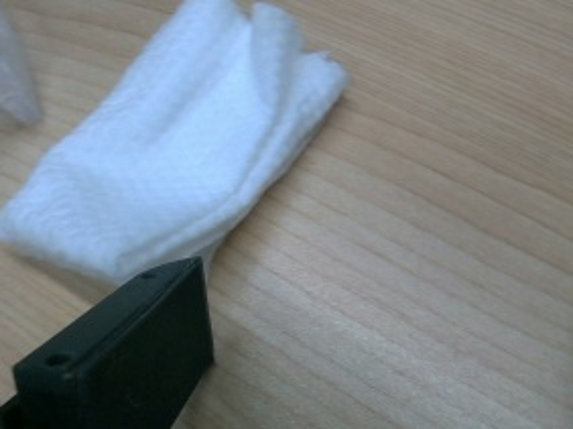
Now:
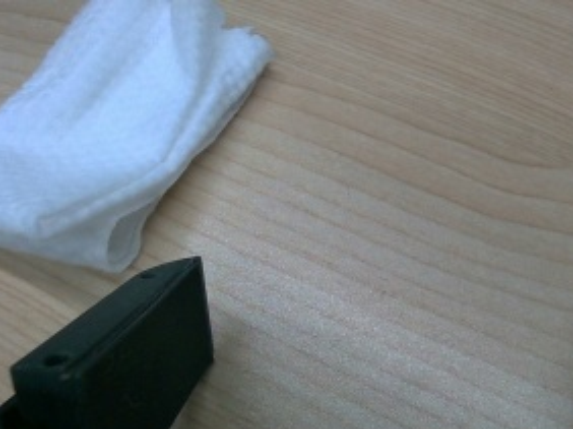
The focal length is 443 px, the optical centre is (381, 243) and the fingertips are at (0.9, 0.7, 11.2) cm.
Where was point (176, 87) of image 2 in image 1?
[252, 115]
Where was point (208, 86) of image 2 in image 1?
[284, 115]
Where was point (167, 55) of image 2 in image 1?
[244, 80]
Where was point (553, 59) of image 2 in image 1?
out of view
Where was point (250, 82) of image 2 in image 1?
[325, 111]
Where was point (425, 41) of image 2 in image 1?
[506, 76]
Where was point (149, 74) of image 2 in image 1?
[225, 98]
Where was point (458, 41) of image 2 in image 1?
[540, 78]
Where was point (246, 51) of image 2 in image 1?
[324, 79]
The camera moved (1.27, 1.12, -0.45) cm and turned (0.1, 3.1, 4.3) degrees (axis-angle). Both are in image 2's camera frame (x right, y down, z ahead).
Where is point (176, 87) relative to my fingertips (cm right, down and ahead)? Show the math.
Match in image 1: (252, 115)
Lens distortion: small
Corrected for the turn = (252, 115) rotated by (-0.1, -3.1, -4.3) degrees = (216, 125)
Shift in x = 216 - 176 = 40 px
Pixels from centre = 216 - 381 = -165 px
Depth = (focal length * move right - pixels from centre * move ahead) / shift = (443 * 1.27 - (-165) * (-0.45)) / 40 = (562.61 - 74.25) / 40 = 488.36 / 40 = 12.2 cm
Right of the camera = (x - centre x) * depth / focal length = (176 - 381) * 12.2 / 443 = -5.6 cm
Down from the camera = (y - centre y) * depth / focal length = (87 - 243) * 12.2 / 443 = -4.3 cm
Offset = (right, down, depth) - fingertips = (-5.6, -4.3, 12.2) - (0.9, 0.7, 11.2) = (-6.5, -5.0, 1.0) cm
If I closed now, would that point be between the fingertips? no
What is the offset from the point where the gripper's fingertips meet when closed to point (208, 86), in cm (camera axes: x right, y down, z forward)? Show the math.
Match in image 1: (284, 115)
Lens distortion: small
Corrected for the turn = (284, 115) rotated by (-0.1, -3.1, -4.3) degrees = (249, 123)
Shift in x = 249 - 208 = 41 px
Pixels from centre = 249 - 381 = -132 px
Depth = (focal length * move right - pixels from centre * move ahead) / shift = (443 * 1.27 - (-132) * (-0.45)) / 41 = (562.61 - 59.4) / 41 = 503.21 / 41 = 12.3 cm
Right of the camera = (x - centre x) * depth / focal length = (208 - 381) * 12.3 / 443 = -4.8 cm
Down from the camera = (y - centre y) * depth / focal length = (86 - 243) * 12.3 / 443 = -4.4 cm
Offset = (right, down, depth) - fingertips = (-4.8, -4.4, 12.3) - (0.9, 0.7, 11.2) = (-5.7, -5.1, 1.1) cm
If I closed now, would that point be between the fingertips? no
